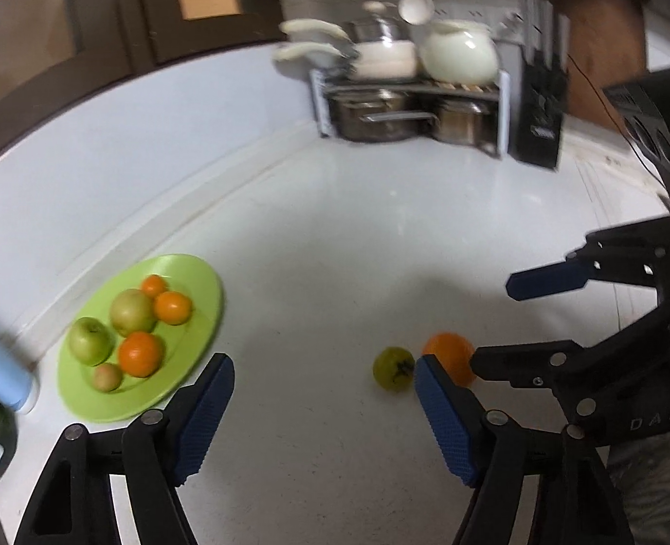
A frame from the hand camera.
Is pixel <340, 106> farther from the camera than the knife block at <541, 115>? Answer yes or no. Answer: yes
the depth at pixel <528, 329>? Round it. Answer: 8 inches
What's the distance to pixel <298, 31> from the camera position? Round it. Answer: 17 inches
How much further away from here is pixel <511, 122> than pixel <513, 252>? Round it. Answer: 7 inches
Range to pixel <128, 206>? Round it. Answer: 14 inches
What's the range from the camera to pixel <310, 31>? Round it. Answer: 17 inches
